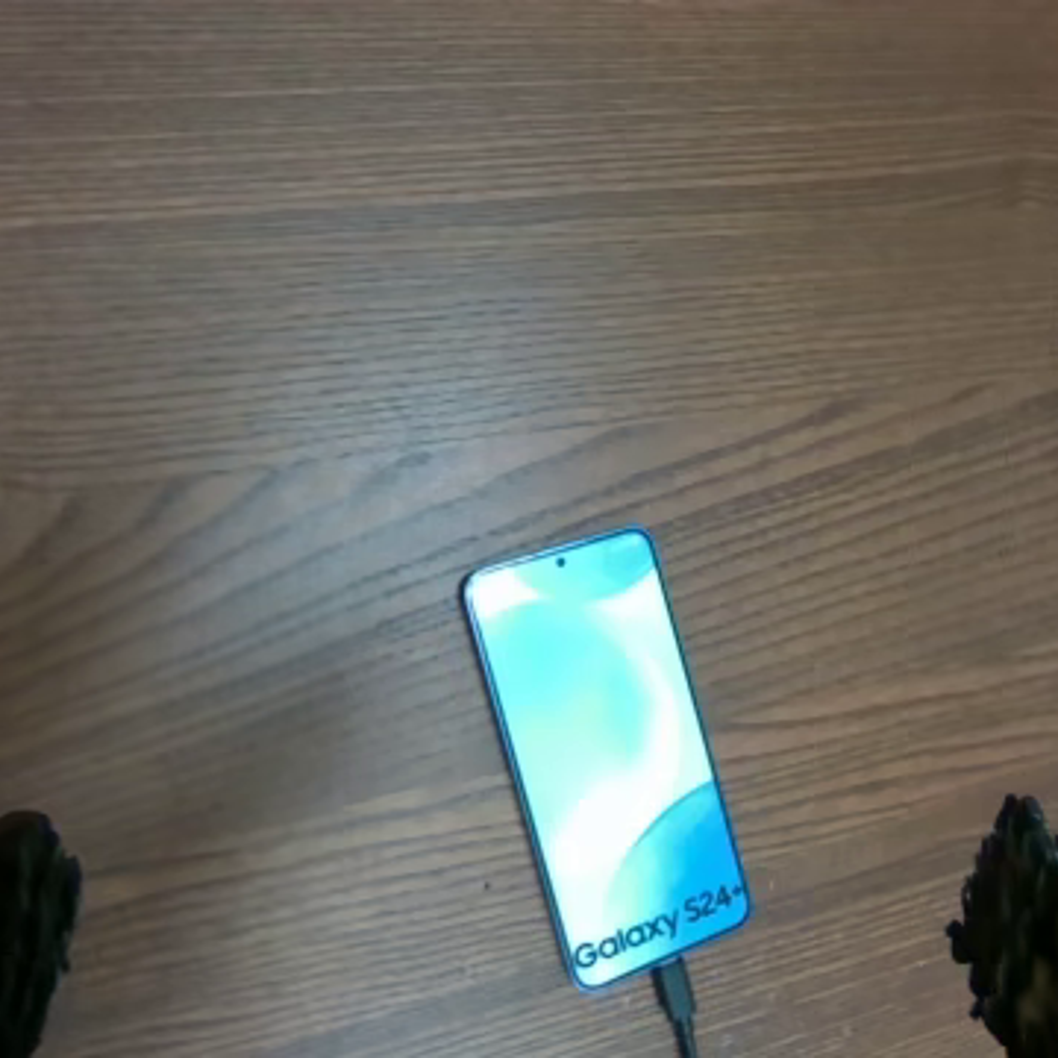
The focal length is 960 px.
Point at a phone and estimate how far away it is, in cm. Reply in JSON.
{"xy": [568, 606], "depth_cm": 35.2}
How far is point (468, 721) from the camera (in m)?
0.347
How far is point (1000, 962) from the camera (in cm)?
9.4
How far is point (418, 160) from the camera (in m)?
0.358
